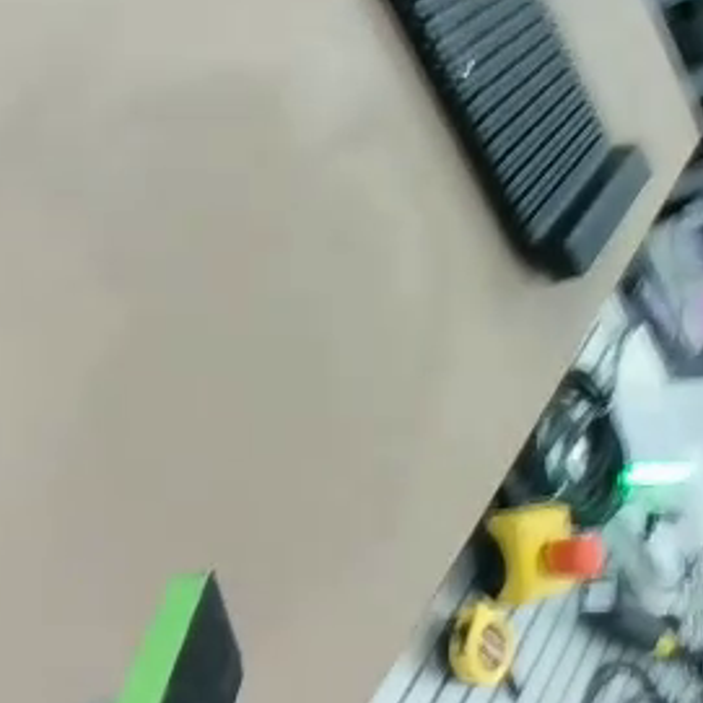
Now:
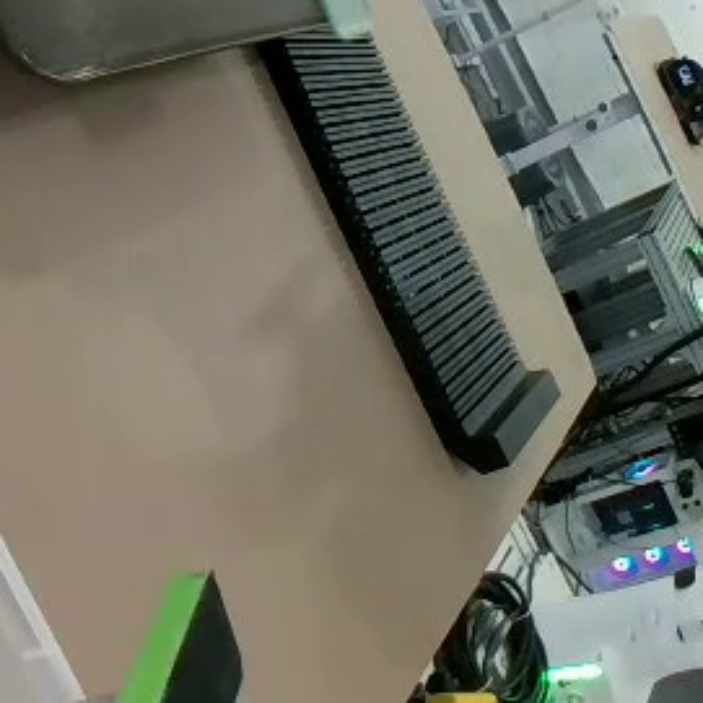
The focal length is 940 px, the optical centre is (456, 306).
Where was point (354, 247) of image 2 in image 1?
[392, 19]
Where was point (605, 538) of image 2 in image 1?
out of view
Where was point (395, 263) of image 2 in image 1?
[444, 35]
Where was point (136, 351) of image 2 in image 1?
[86, 216]
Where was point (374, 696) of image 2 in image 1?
[406, 576]
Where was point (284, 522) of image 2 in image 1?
[292, 391]
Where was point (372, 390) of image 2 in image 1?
[413, 198]
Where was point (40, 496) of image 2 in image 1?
out of view
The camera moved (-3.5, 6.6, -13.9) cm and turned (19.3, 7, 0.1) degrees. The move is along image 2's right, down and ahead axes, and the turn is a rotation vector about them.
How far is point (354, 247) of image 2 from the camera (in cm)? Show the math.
In image 1: (392, 19)
Lens distortion: too large to triangulate
Depth ~ 76.5 cm
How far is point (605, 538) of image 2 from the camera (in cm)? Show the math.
In image 1: out of view, so can't triangulate
Depth ~ 289.7 cm
